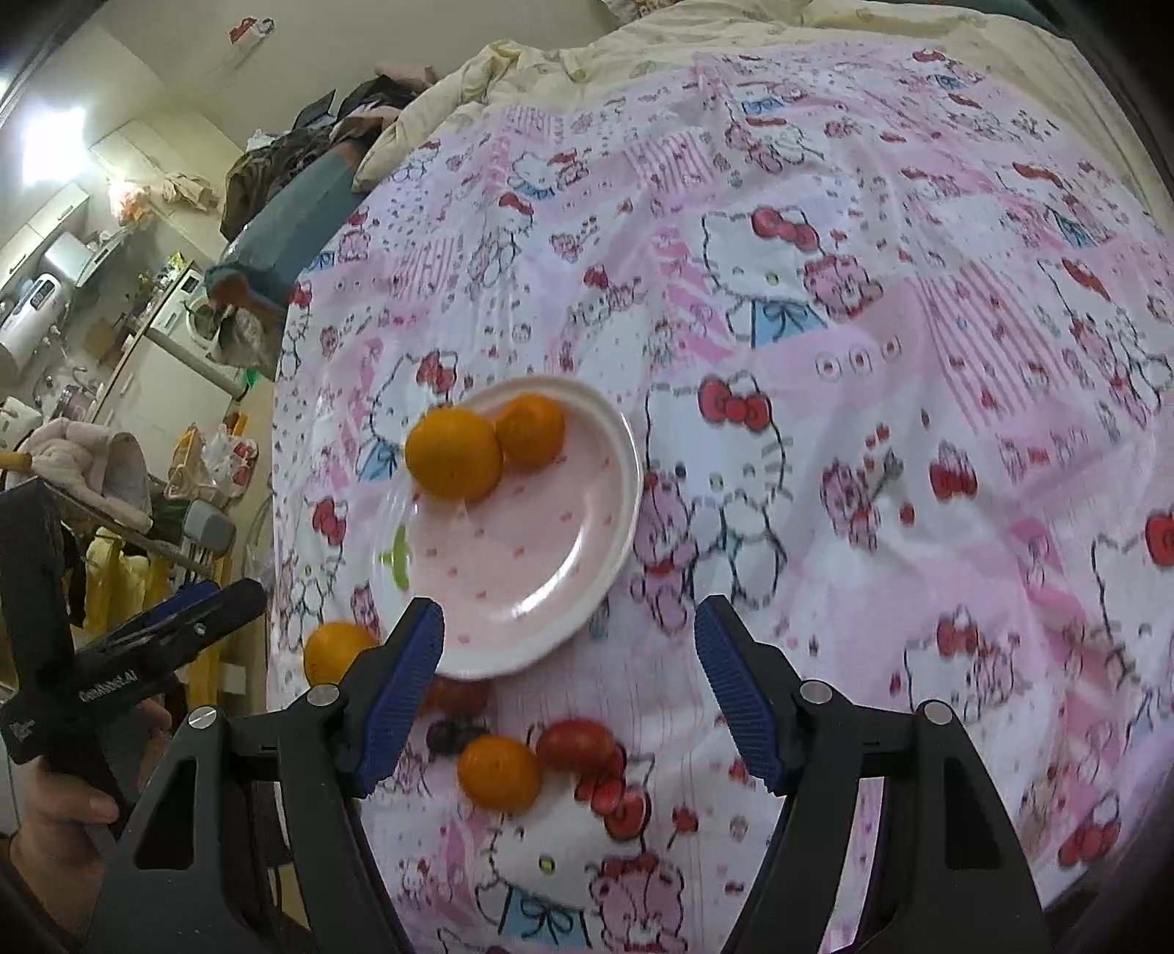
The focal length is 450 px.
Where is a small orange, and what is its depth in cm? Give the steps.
Location: (529, 430)
Endpoints: (494, 432), (565, 432)
Apparent size = 565 − 494 = 71 px
Physical size ≈ 4.4 cm
Depth = focal length × physical size / apparent size = 450 × 4.4 / 71 = 27.9 cm
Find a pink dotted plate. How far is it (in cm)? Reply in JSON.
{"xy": [529, 547], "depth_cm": 27.1}
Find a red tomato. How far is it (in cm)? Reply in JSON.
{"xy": [579, 744], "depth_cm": 18.5}
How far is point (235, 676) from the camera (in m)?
1.111
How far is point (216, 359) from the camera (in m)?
0.697
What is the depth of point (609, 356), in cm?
30.1
